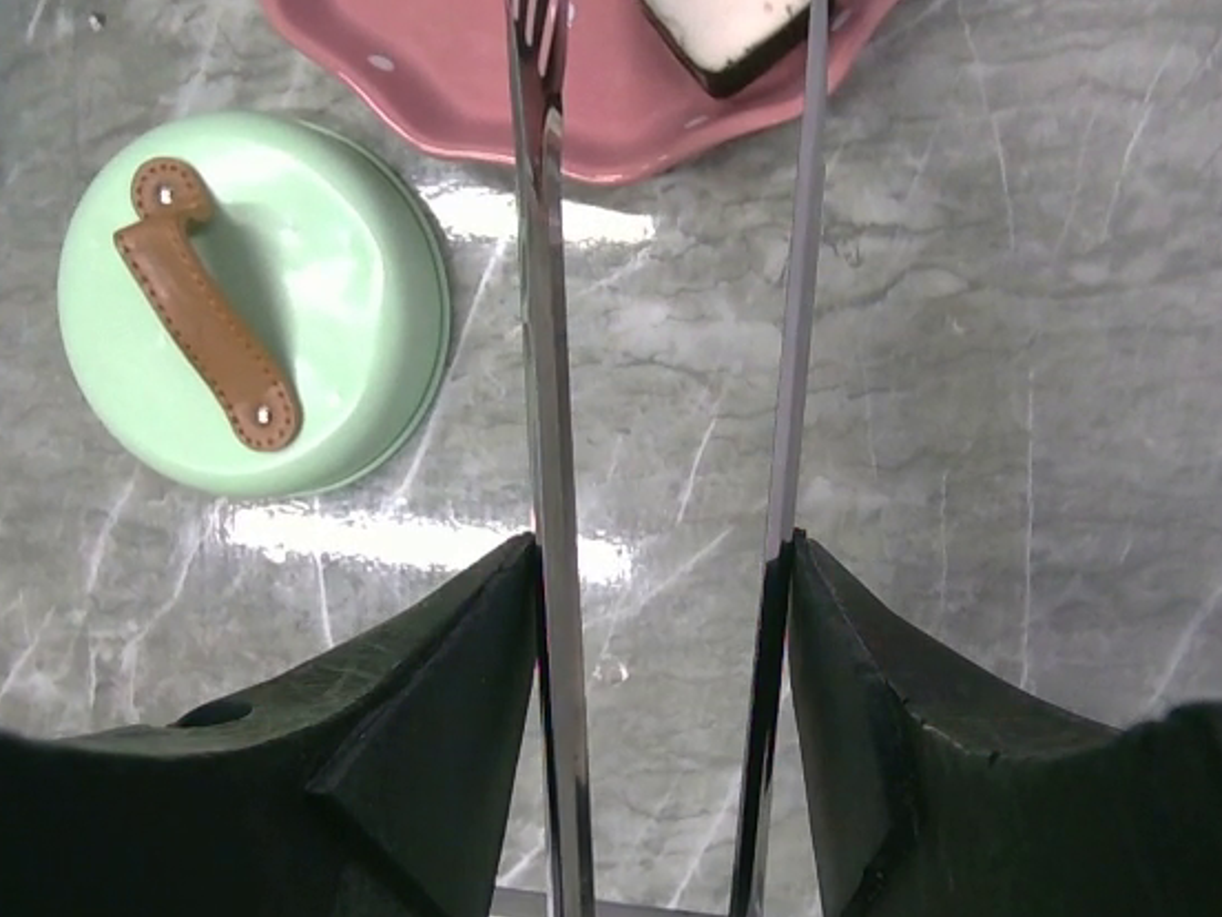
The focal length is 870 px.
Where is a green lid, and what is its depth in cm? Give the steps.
Location: (257, 302)
Endpoints: (58, 304), (450, 304)
Size in the image = 450 − 58 = 392 px
Physical size ≈ 10.8 cm
Depth = focal length × physical size / size in the image = 870 × 10.8 / 392 = 24.0 cm
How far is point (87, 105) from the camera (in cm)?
25.7
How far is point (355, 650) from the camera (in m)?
0.10
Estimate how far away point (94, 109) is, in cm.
25.6
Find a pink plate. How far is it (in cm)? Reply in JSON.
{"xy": [457, 38], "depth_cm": 23.2}
